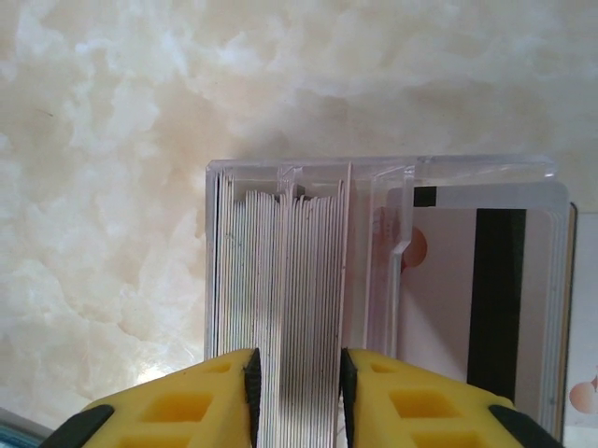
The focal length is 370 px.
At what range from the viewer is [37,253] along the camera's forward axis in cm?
19.5

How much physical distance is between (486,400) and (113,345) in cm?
18.2

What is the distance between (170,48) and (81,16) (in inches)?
2.10

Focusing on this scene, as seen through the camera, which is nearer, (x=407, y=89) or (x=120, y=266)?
(x=407, y=89)

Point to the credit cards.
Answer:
[281,262]

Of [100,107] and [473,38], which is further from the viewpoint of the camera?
[100,107]

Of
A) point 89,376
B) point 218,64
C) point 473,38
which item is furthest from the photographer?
point 89,376

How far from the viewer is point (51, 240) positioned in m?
0.19

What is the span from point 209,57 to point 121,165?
6.9 centimetres

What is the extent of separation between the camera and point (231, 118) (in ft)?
0.56

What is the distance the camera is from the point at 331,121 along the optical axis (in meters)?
0.16

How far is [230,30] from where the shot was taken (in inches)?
6.66

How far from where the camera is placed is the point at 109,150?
7.25 inches

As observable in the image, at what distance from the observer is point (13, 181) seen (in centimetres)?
19.7

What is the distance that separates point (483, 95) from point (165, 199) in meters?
0.15

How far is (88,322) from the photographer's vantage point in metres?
0.19

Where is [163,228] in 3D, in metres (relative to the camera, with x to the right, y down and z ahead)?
(-0.066, 0.000, 0.180)

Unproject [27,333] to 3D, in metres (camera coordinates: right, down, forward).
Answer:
(-0.149, 0.058, 0.199)
